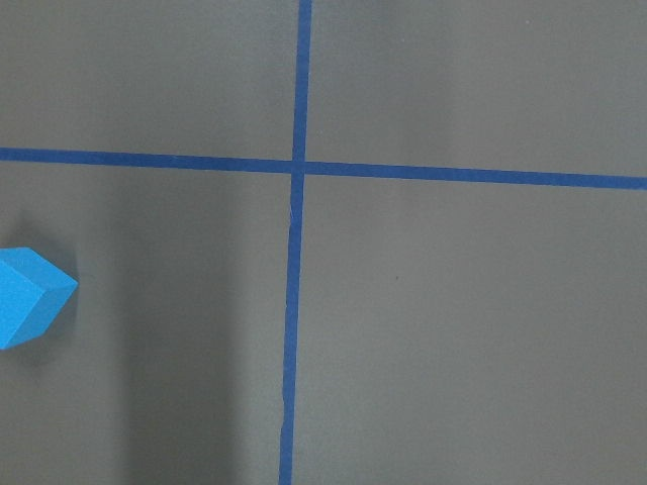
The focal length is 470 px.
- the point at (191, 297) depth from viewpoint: 36.9cm
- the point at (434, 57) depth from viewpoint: 37.2cm
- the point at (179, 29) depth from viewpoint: 36.3cm
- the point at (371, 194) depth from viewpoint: 37.3cm
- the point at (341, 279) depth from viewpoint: 37.4cm
